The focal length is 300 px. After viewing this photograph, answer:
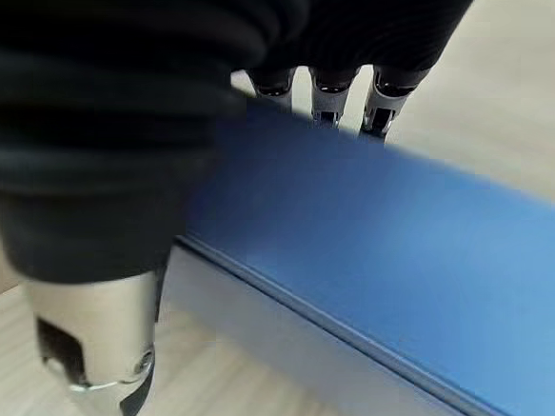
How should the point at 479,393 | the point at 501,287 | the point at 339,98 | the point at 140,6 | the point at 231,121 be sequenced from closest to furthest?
the point at 140,6
the point at 479,393
the point at 501,287
the point at 231,121
the point at 339,98

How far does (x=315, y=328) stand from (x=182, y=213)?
0.168ft

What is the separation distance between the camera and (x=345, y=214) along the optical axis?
0.098 metres

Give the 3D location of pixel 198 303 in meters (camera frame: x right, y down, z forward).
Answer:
(-0.037, 0.045, 0.137)

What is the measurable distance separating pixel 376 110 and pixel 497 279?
3.39 inches

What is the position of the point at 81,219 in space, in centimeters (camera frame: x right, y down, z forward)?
(-3.1, 0.2, 4.6)

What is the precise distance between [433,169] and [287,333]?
7.7 cm

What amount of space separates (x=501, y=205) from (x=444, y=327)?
0.159ft

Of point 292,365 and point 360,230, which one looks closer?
point 360,230

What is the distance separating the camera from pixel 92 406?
2.98 inches

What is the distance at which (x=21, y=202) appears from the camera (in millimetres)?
45

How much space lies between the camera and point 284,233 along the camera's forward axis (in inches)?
3.51

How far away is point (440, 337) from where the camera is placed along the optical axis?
75 mm

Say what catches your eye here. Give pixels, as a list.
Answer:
- blue folder (429, 263)

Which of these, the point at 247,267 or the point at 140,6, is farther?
the point at 247,267

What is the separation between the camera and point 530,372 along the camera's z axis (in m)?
0.064

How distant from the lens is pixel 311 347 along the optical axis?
0.105 metres

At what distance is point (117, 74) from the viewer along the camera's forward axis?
0.042 metres
